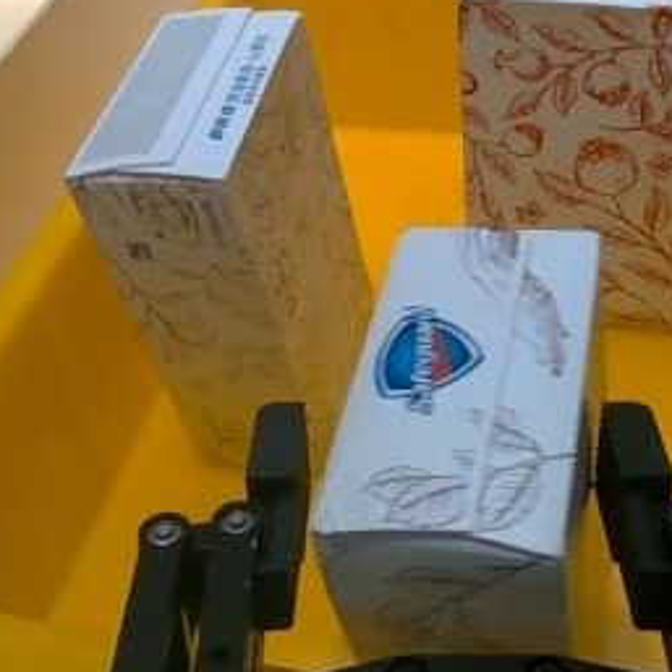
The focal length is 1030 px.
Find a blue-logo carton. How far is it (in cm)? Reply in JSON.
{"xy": [469, 411], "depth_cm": 15.2}
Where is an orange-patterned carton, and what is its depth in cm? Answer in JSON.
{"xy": [594, 121], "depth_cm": 24.7}
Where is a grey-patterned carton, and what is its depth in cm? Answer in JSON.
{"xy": [220, 226], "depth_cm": 20.2}
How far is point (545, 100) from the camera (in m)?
0.246
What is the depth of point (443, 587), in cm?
14.6
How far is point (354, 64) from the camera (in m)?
0.349
